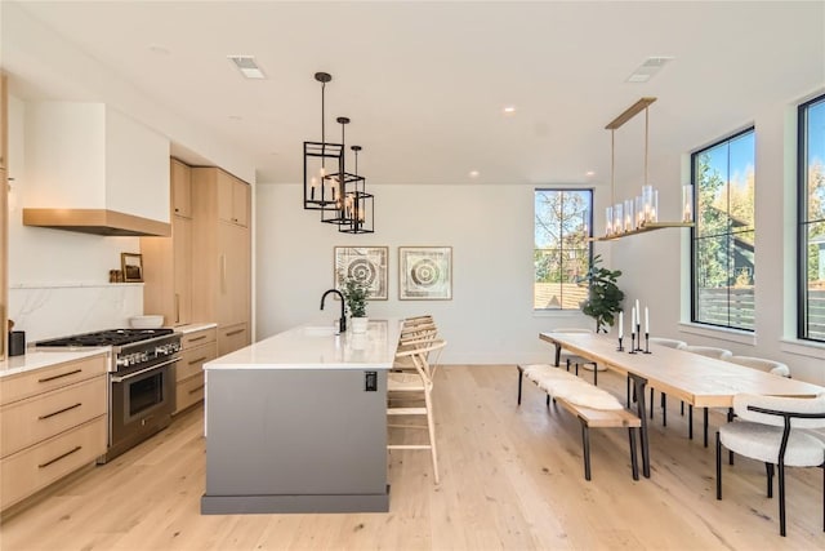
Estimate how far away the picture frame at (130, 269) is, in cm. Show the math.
Endpoints: (131, 252), (131, 282)
Physical size ≈ 28.9 cm
Size in the image = 282 - 252 = 30 px
Focal length ≈ 440 px
Depth = focal length × physical size / size in the image = 440 × 28.9 / 30 = 423.9 cm
